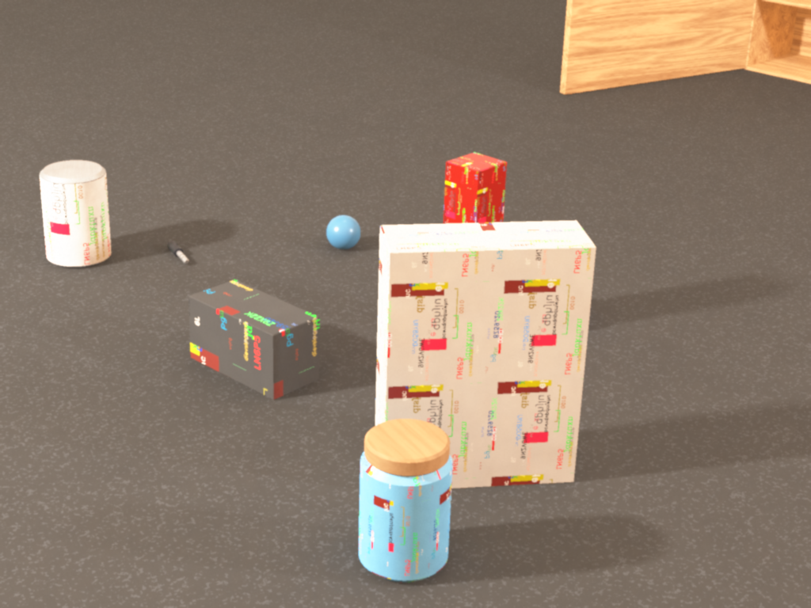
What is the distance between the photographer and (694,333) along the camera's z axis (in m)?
1.447

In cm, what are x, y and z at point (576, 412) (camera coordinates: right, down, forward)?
(14.4, 9.2, 113.5)

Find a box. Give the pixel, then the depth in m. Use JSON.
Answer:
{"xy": [254, 338], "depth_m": 1.274}

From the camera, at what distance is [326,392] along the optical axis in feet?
4.267

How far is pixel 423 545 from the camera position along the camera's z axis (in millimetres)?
1008

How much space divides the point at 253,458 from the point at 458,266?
270 millimetres

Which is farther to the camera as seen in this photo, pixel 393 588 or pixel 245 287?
pixel 245 287

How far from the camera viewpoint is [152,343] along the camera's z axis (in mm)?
1385

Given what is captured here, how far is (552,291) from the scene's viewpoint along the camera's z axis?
1.084m

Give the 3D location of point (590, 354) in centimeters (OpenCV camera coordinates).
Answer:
(19.2, 5.2, 139.4)

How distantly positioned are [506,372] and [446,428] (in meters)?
0.070

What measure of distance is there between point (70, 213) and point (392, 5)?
5.107ft

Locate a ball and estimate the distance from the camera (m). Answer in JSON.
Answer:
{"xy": [343, 232], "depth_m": 1.611}

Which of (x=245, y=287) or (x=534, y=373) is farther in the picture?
(x=245, y=287)

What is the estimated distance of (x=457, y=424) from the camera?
1122 millimetres

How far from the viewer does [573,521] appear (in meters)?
1.109

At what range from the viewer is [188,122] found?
2.097 metres

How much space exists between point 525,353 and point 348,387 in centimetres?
26.1
